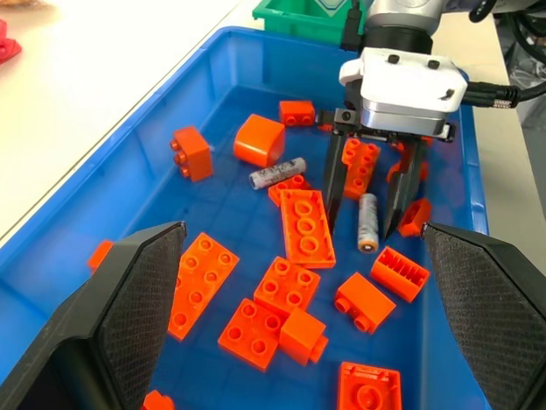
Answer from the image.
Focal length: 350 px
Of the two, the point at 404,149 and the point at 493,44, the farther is the point at 493,44.
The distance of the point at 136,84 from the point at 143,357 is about 35.5 cm.
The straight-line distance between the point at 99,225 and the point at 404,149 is 20.3 cm.
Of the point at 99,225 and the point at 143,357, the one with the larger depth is the point at 99,225.
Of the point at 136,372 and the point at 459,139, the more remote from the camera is the point at 459,139.
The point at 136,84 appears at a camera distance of 36.4 cm.
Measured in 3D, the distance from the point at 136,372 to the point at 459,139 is 21.9 cm.
